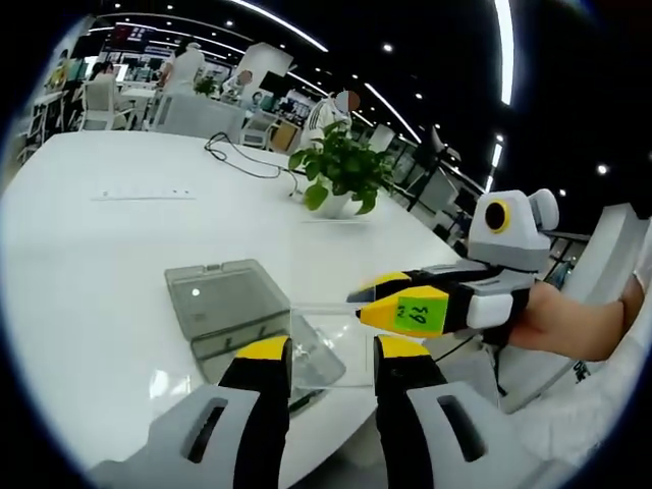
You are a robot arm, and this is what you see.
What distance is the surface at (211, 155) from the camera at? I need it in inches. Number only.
28.3
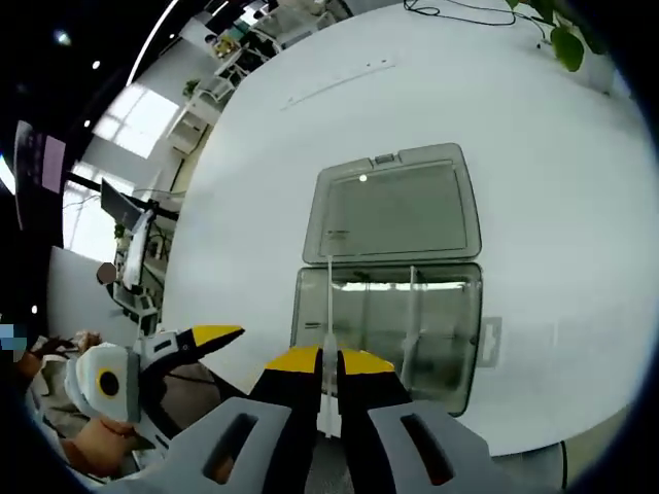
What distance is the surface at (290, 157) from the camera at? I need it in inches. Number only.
13.6
